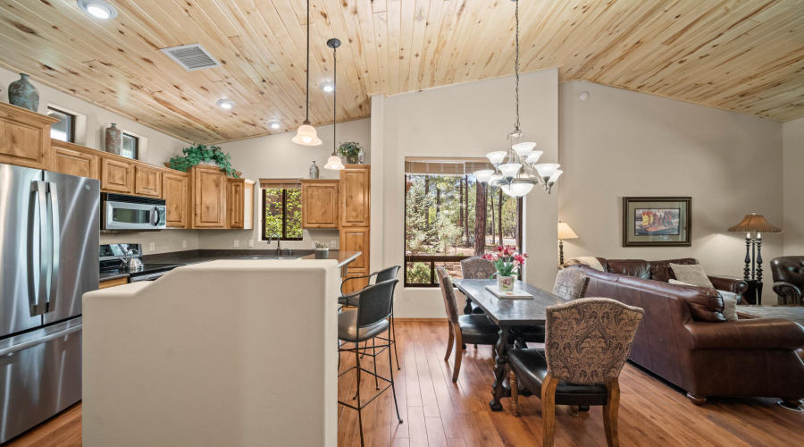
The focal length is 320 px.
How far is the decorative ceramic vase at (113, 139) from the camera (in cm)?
338.5
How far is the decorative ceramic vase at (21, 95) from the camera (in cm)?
229.3
